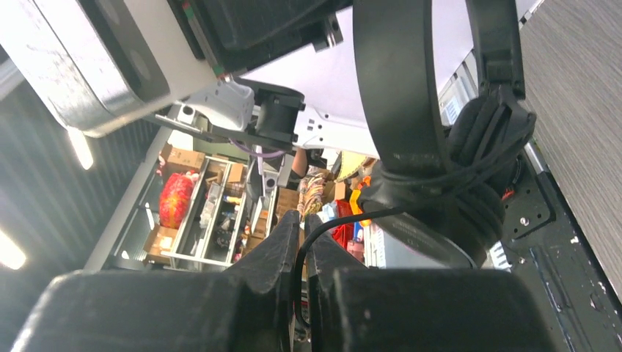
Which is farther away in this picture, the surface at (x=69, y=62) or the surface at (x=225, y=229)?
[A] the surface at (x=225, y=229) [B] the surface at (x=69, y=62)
[A] the surface at (x=225, y=229)

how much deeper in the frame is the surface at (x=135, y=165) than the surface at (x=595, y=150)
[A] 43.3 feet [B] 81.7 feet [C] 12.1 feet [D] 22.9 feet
[C] 12.1 feet

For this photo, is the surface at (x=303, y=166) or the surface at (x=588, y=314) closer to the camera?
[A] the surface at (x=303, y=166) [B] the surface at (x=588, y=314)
[B] the surface at (x=588, y=314)

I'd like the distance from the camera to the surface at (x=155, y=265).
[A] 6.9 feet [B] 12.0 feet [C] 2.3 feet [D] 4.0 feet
[B] 12.0 feet

